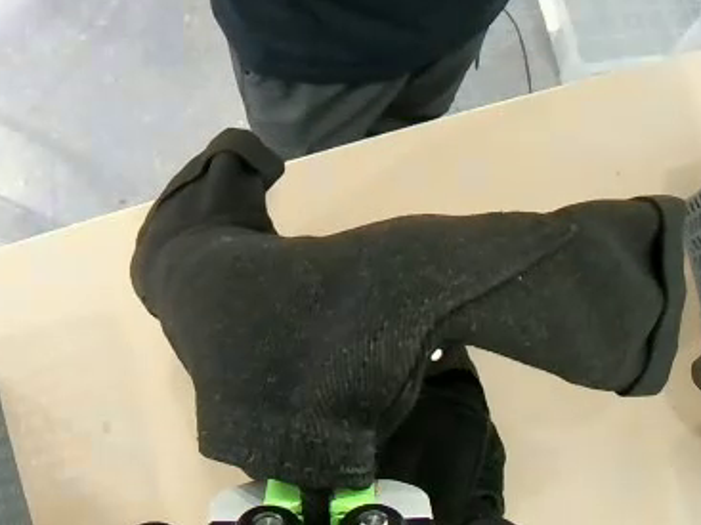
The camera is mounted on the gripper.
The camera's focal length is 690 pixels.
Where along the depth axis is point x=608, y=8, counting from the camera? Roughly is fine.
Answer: 1.56 m
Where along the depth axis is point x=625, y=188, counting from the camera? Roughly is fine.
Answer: 0.61 m
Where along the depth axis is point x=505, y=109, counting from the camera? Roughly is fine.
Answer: 0.62 m
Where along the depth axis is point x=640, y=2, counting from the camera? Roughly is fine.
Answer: 1.58 m
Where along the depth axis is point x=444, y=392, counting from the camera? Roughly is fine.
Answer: 0.54 m
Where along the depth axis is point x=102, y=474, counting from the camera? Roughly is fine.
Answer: 0.58 m
